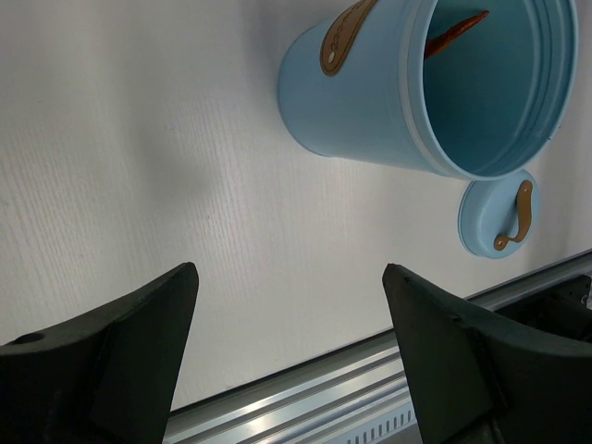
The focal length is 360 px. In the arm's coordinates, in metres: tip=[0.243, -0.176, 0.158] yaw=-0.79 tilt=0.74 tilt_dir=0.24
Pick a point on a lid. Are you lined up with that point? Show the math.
Lid: pixel (498, 213)
Spot straight below the gripper: (213, 207)
Offset right in the image ≈ 0.299 m
Offset up in the image ≈ -0.023 m
Image right, in the arm's axes = (cos(yaw), sin(yaw)) = (cos(-0.79), sin(-0.79)) = (0.704, -0.710)
Image up, in the arm's axes = (-sin(yaw), cos(yaw)) = (0.710, 0.704)
Move = offset right * image right + offset up * image up = 0.299 * (0.704, -0.710) + (-0.023) * (0.710, 0.704) = (0.194, -0.228) m
New position = tip + move = (0.243, -0.176) + (0.194, -0.228) = (0.437, -0.404) m
Length of the move = sqrt(0.194^2 + (-0.228)^2) = 0.299 m
Lined up (within 0.02 m)? 0.299 >= 0.02, so no
